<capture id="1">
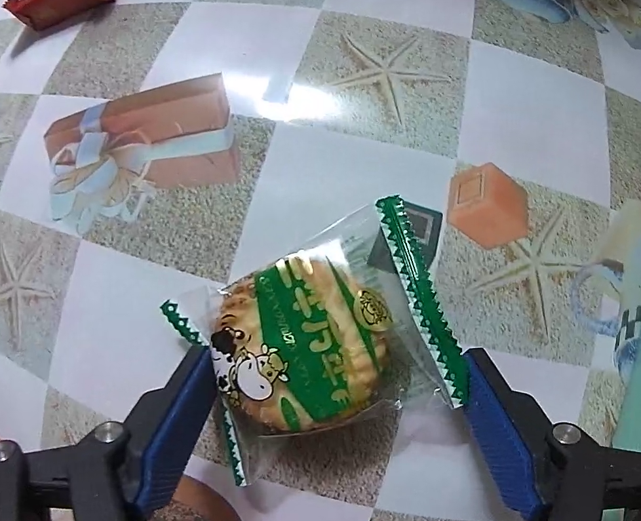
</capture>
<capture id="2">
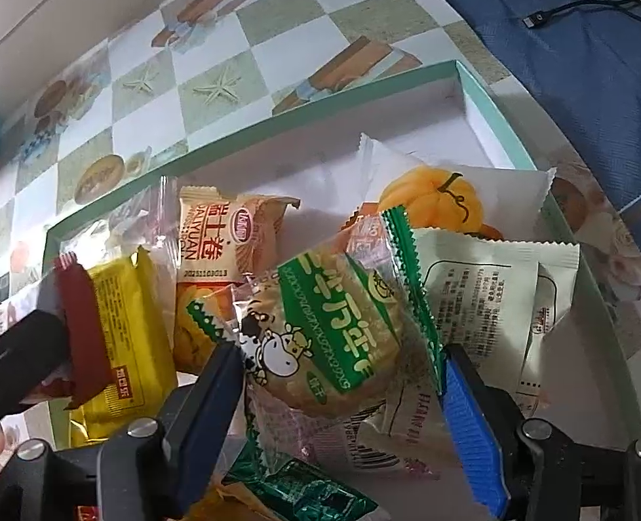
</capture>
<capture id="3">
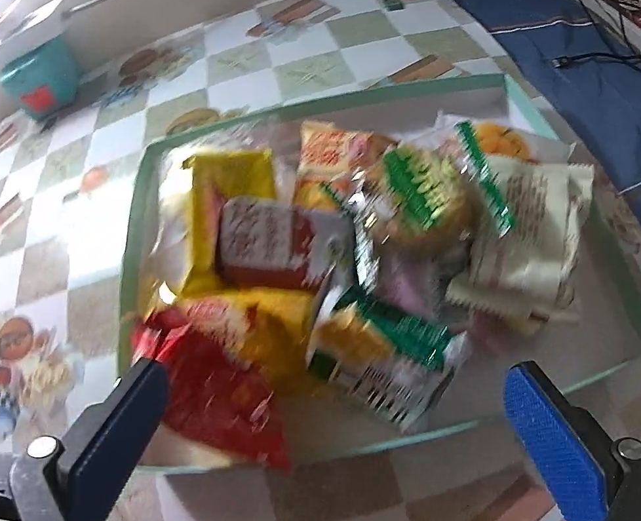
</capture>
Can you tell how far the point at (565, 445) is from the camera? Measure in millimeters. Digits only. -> 68
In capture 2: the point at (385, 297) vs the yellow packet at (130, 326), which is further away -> yellow packet at (130, 326)
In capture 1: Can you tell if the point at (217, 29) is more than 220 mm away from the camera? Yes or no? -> No.
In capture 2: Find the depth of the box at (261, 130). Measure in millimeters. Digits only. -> 215
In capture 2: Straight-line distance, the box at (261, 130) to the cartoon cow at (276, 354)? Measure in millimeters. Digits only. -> 146
